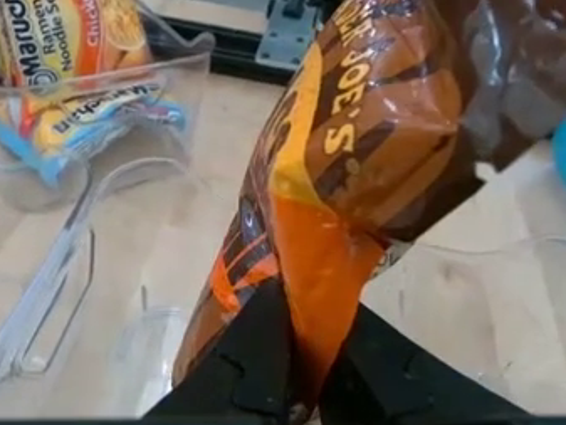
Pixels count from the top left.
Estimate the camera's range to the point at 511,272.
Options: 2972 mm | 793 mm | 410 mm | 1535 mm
410 mm
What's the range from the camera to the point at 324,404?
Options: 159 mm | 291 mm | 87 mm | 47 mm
87 mm
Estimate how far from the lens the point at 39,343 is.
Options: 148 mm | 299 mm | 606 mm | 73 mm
299 mm
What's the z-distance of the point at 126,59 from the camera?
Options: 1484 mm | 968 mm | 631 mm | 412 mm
412 mm
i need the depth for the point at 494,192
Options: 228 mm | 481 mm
481 mm
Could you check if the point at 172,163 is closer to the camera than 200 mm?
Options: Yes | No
No
